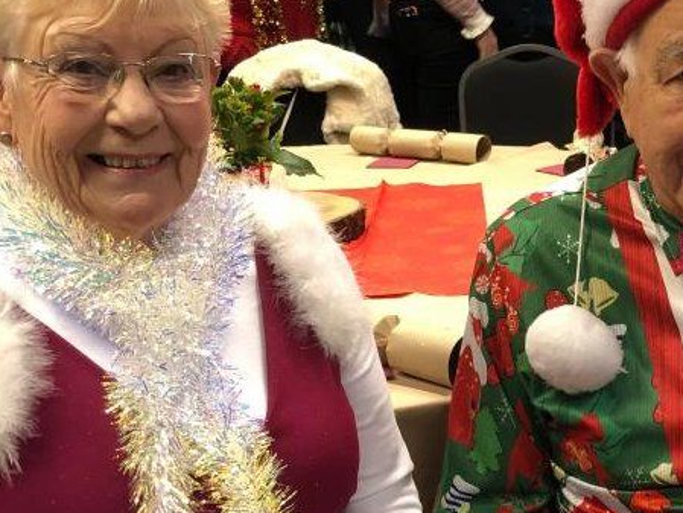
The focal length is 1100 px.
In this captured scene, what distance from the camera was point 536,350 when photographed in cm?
120

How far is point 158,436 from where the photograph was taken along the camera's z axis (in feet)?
3.63

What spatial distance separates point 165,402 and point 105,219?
0.67ft

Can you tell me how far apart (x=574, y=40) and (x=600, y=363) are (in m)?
0.41

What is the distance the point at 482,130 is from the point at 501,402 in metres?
2.30

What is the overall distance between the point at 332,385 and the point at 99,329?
0.84ft

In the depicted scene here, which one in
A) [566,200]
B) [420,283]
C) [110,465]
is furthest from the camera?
[420,283]

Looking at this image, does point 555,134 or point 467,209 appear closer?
point 467,209

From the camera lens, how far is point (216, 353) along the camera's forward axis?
121cm

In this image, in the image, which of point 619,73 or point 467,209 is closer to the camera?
point 619,73

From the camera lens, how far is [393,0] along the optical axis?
13.4ft

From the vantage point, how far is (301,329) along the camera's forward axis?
1242 mm

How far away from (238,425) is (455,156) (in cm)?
170

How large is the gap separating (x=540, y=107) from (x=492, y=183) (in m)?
0.98

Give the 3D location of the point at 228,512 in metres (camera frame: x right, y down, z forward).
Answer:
(-0.11, 0.25, 1.13)

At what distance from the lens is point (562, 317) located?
3.90 feet

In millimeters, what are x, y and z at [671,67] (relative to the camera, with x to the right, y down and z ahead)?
(359, -206, 1155)

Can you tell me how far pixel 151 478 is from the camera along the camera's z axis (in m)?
1.09

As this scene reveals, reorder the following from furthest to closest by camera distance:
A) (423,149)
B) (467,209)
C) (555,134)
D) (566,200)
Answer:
(555,134) > (423,149) > (467,209) > (566,200)

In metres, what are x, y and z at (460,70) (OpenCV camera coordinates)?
(0.45, -0.70, 4.10)

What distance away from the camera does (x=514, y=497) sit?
1.31m

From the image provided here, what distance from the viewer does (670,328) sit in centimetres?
123
